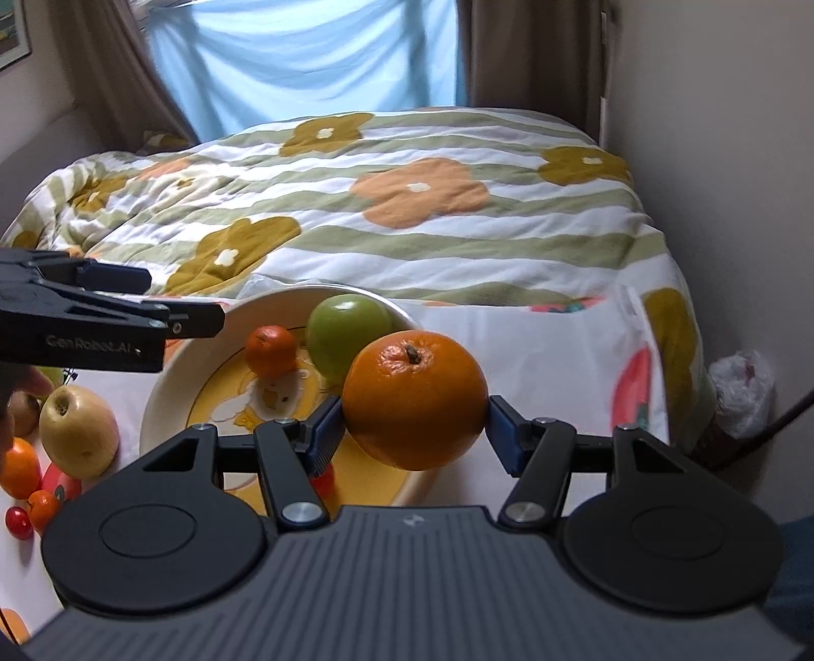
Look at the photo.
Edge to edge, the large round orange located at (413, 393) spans 4.8 cm.
